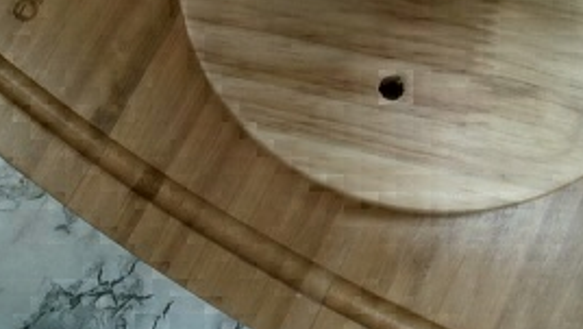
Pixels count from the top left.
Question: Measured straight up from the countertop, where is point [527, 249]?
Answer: Relative to the countertop, the height of point [527, 249] is 0.7 inches.

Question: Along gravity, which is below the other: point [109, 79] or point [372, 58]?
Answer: Of point [109, 79] and point [372, 58], point [109, 79] is lower.

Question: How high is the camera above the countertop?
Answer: The lens's height over the countertop is 8.8 inches.

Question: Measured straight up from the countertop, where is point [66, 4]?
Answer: Measured up from the countertop, point [66, 4] is at 0.8 inches.

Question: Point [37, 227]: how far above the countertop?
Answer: Measured up from the countertop, point [37, 227] is at 0.0 inches.

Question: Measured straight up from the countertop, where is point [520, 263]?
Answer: Measured up from the countertop, point [520, 263] is at 0.7 inches.

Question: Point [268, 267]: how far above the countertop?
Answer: Point [268, 267] is 0.8 inches above the countertop.

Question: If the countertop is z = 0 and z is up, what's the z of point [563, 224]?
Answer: Point [563, 224] is 0.7 inches above the countertop.

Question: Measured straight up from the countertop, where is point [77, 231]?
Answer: Measured up from the countertop, point [77, 231] is at 0.0 inches.

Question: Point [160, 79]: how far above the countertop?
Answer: Point [160, 79] is 0.8 inches above the countertop.

